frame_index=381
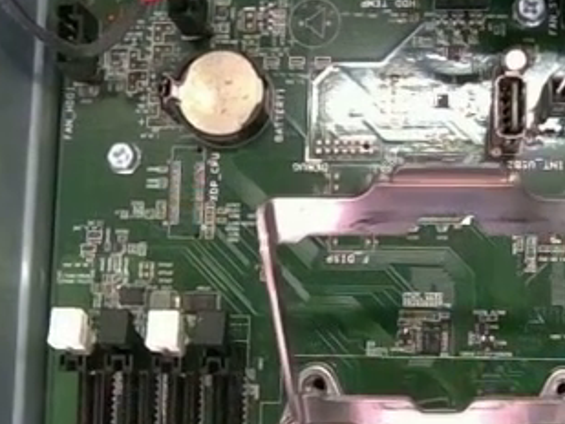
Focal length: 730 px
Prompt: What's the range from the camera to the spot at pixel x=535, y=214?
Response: 15.5 cm

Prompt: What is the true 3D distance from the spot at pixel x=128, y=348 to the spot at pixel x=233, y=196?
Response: 4.1 cm

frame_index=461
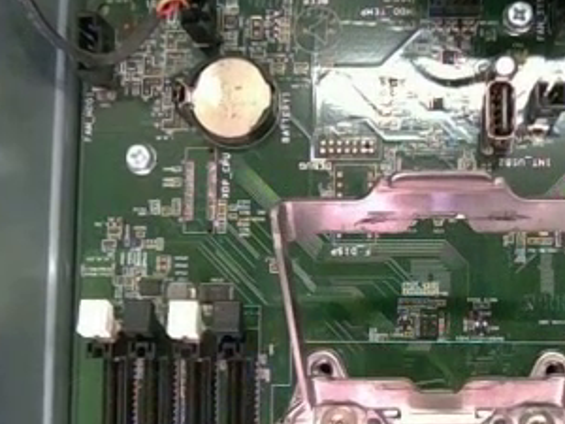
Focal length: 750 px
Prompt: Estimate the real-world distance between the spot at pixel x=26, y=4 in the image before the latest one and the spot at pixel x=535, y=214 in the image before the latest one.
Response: 12.3 cm

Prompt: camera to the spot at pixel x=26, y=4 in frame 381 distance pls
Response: 17.5 cm

